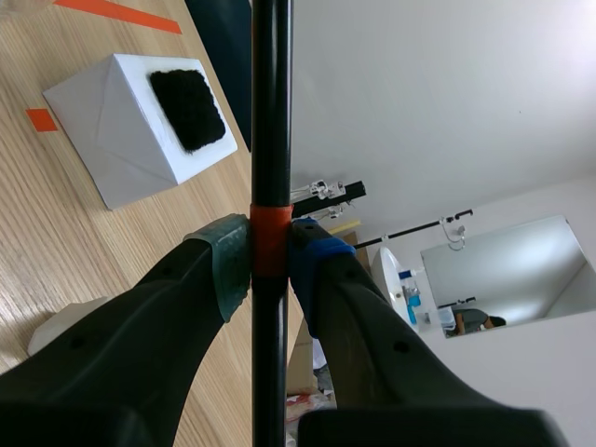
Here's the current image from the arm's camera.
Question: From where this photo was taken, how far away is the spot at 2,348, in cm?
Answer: 22.2 cm

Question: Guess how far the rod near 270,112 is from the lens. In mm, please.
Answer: 107 mm

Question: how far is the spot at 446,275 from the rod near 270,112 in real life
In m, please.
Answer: 2.537 m

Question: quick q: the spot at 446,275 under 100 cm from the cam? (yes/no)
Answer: no

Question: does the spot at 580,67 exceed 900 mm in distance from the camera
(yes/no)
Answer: yes

